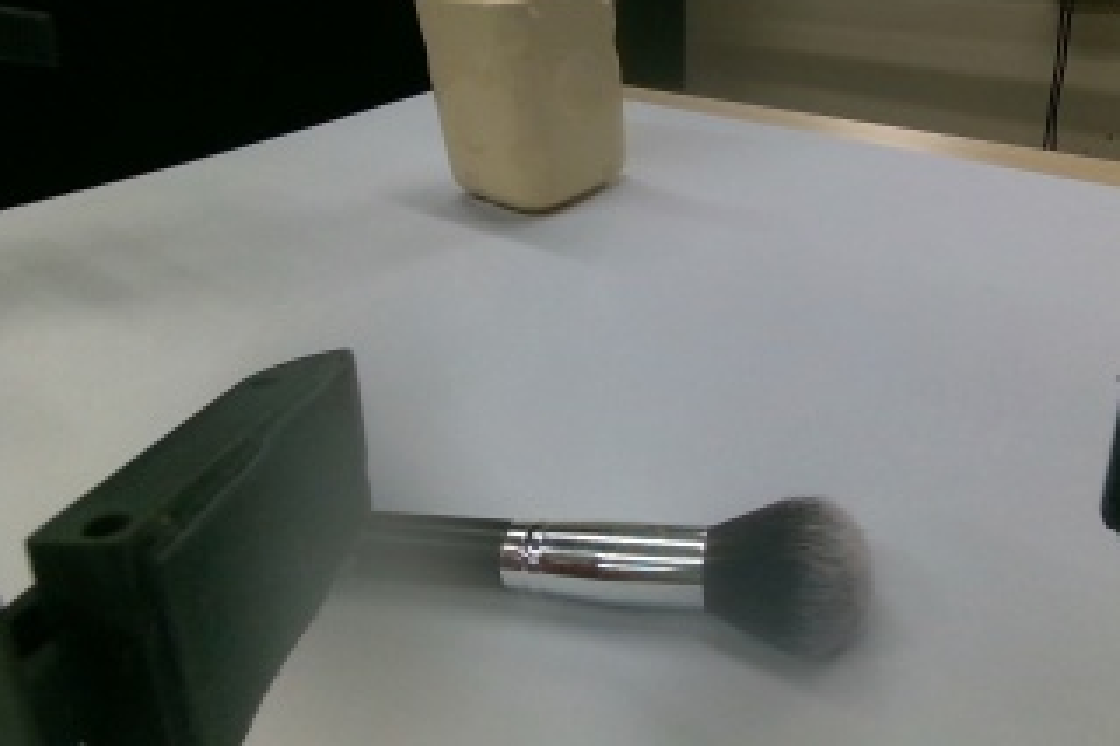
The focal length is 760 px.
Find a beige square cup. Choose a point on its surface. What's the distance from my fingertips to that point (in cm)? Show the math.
Where the fingertips would meet: at (723, 369), depth ≈ 11.2 cm
Beige square cup: at (519, 29), depth ≈ 35.7 cm
Forward = object depth − fingertip depth = 35.7 − 11.2 = 24.5 cm
Right of the fingertips ≈ -7.6 cm
Down from the fingertips ≈ -14.5 cm
Total distance = √(forward² + right² + down²) = √(24.5² + (-7.6)² + (-14.5)²) = 29.5 cm
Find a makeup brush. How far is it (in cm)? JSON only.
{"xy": [771, 569], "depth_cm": 16.8}
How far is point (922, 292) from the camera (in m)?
0.310
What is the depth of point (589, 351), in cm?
29.1
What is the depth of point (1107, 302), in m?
0.295
